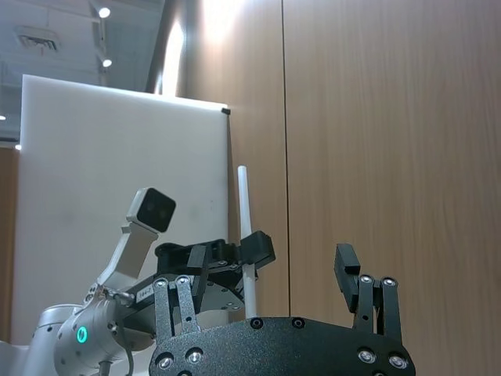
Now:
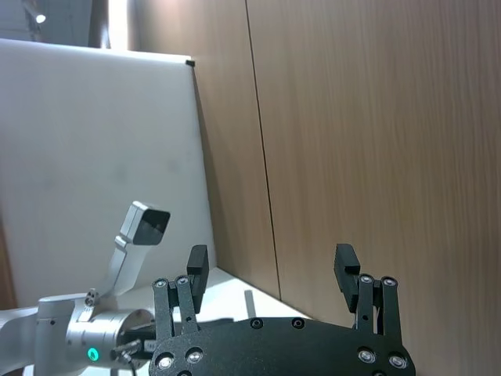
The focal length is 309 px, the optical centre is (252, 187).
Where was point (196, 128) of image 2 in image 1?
[224, 176]
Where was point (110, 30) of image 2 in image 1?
[163, 77]
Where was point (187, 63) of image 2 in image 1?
[223, 110]
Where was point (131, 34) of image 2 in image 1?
[179, 82]
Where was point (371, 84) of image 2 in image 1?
[415, 148]
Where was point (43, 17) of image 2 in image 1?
[109, 62]
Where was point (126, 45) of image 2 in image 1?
[174, 92]
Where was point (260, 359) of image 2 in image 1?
on the gripper
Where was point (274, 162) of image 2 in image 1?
[298, 223]
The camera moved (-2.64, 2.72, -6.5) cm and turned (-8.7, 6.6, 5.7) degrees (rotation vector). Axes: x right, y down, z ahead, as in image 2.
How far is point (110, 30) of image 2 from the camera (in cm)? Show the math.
Same point in image 1: (163, 77)
Lens distortion: small
With the camera's turn undone = (163, 77) rotated by (8.7, -6.6, -5.7) degrees = (101, 27)
Disparity in x = 101 - 110 = -9 px, too small to triangulate
Depth ≈ 242.2 cm
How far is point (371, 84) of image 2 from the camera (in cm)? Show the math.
Same point in image 1: (415, 148)
Lens distortion: small
With the camera's turn undone = (415, 148) rotated by (8.7, -6.6, -5.7) degrees = (370, 88)
Disparity in y = 88 - 84 = 4 px, too small to triangulate
Depth ≈ 43.2 cm
